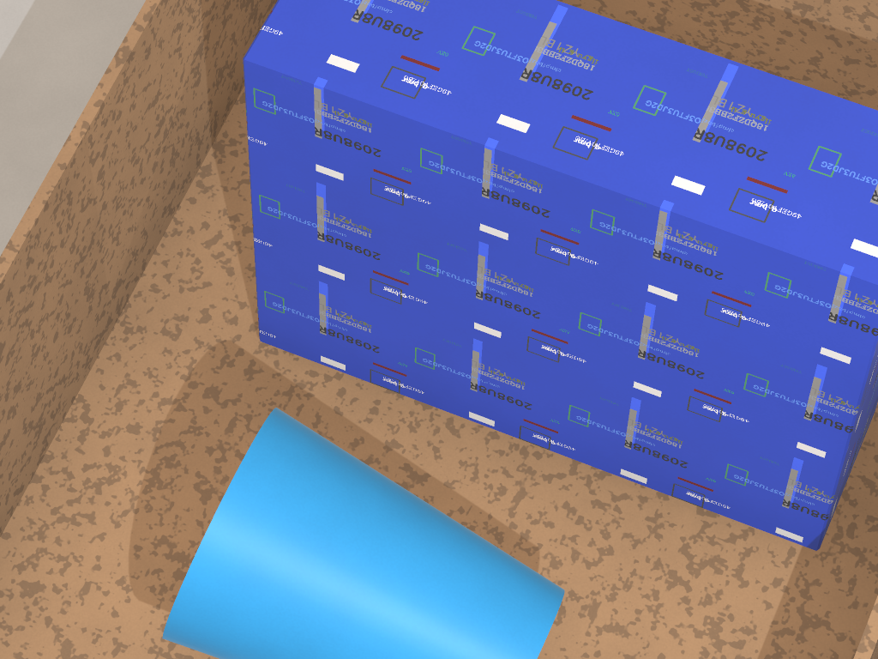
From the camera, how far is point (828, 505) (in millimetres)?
944

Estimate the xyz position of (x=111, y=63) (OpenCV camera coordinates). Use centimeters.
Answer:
(-10.8, -8.8, 93.6)

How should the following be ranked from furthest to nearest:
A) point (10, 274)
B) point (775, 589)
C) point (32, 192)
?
point (32, 192) > point (775, 589) > point (10, 274)

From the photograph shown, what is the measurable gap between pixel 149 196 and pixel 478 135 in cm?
18.7

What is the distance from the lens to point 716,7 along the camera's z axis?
1.02 metres

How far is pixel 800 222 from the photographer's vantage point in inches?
33.39

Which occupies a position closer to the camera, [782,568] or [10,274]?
[10,274]

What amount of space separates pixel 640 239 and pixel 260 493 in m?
0.14

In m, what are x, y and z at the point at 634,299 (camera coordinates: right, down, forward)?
(0.062, -0.009, 0.894)

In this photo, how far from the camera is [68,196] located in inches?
36.61

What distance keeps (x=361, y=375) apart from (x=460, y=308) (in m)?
0.07

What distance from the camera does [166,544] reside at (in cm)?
98.3

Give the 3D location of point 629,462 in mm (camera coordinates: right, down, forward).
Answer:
(66, 46, 975)

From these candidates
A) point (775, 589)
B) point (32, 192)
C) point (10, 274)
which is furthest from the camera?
point (32, 192)

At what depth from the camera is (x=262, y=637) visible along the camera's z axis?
0.88 meters

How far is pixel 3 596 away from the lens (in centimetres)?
97.5

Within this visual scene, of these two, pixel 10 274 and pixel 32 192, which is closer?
pixel 10 274

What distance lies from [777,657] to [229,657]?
0.19m

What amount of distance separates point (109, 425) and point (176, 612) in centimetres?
13.7

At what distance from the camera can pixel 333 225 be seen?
93.2cm

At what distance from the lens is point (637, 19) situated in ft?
3.42

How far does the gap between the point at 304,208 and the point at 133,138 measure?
77 millimetres
